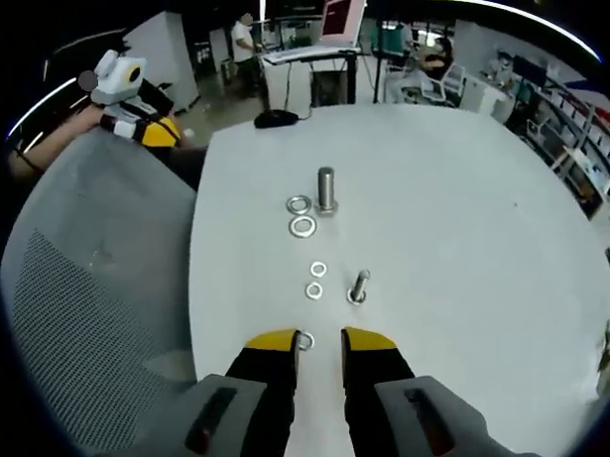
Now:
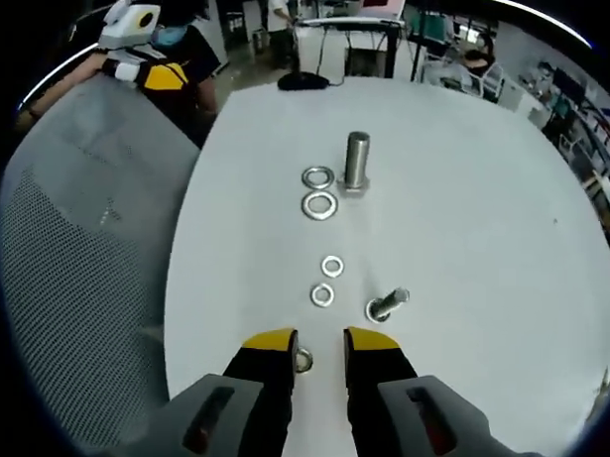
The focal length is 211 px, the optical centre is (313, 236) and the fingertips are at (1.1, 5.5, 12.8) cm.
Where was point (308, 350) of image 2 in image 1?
[309, 332]
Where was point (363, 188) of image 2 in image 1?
[334, 209]
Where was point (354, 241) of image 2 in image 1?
[333, 251]
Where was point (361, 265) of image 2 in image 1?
[340, 267]
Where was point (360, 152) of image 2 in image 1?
[328, 183]
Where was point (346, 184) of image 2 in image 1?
[321, 207]
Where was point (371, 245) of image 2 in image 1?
[345, 250]
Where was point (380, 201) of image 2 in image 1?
[350, 217]
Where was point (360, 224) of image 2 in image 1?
[336, 237]
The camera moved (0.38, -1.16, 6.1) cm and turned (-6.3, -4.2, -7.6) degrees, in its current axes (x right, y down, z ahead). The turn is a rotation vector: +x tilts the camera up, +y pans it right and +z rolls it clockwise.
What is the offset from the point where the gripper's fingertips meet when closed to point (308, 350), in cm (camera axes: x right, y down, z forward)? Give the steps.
Same point in image 1: (309, 332)
Lens distortion: too large to triangulate
Estimated depth ≈ 14.1 cm
Right of the camera ≈ -0.3 cm
Down from the camera ≈ 8.5 cm
From the fingertips = (right, down, depth) - fingertips = (-0.3, 8.5, 14.1) - (1.1, 5.5, 12.8) = (-1.4, 3.0, 1.3) cm
Would closing now pinch that exact spot? no
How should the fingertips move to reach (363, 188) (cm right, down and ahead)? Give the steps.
Same point in image 1: (334, 209)
Lens distortion: small
Corrected for the turn = (334, 209) rotated by (6.3, 4.2, 7.6) degrees = (355, 189)
Parallax in x = 355 - 363 = -8 px, too small to triangulate
Estimated depth ≈ 20.6 cm
Right of the camera ≈ 5.1 cm
Down from the camera ≈ -4.9 cm
From the fingertips = (right, down, depth) - fingertips = (5.1, -4.9, 20.6) - (1.1, 5.5, 12.8) = (4.0, -10.4, 7.8) cm
Would closing now pinch that exact spot? no
